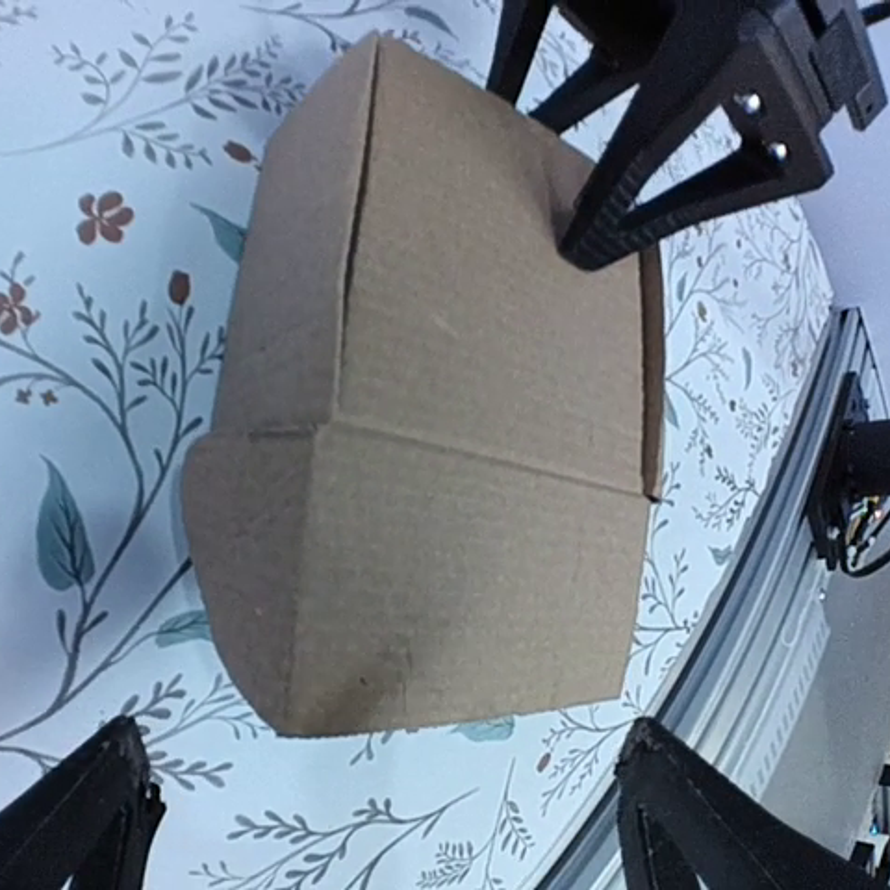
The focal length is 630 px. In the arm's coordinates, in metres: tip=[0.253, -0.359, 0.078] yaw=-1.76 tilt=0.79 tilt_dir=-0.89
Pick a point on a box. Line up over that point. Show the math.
Box: at (418, 486)
Going straight down, the gripper lands at: (337, 736)
Error right in the image ≈ 0.018 m
Error up in the image ≈ 0.046 m
Image right, in the arm's axes = (cos(yaw), sin(yaw)) = (cos(-1.76), sin(-1.76)) = (-0.188, -0.982)
Image up, in the arm's axes = (-sin(yaw), cos(yaw)) = (0.982, -0.188)
Move = error right × image right + error up × image up = 0.018 × (-0.188, -0.982) + 0.046 × (0.982, -0.188) = (0.042, -0.026) m
Goal = tip + move = (0.253, -0.359) + (0.042, -0.026) = (0.295, -0.385) m
Distance to move = √(0.042² + (-0.026)²) = 0.049 m
Lined up before moving (within 0.02 m)? 0.049 ≥ 0.02, so no
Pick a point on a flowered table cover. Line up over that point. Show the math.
Flowered table cover: at (26, 175)
Going straight down, the gripper lands at: (337, 736)
Error right in the image ≈ -0.063 m
Error up in the image ≈ 0.127 m
Image right, in the arm's axes = (cos(yaw), sin(yaw)) = (cos(-1.76), sin(-1.76)) = (-0.188, -0.982)
Image up, in the arm's axes = (-sin(yaw), cos(yaw)) = (0.982, -0.188)
Move = error right × image right + error up × image up = -0.063 × (-0.188, -0.982) + 0.127 × (0.982, -0.188) = (0.137, 0.038) m
Goal = tip + move = (0.253, -0.359) + (0.137, 0.038) = (0.390, -0.321) m
Distance to move = √(0.137² + 0.038²) = 0.142 m
Lined up before moving (within 0.02 m)? 0.142 ≥ 0.02, so no
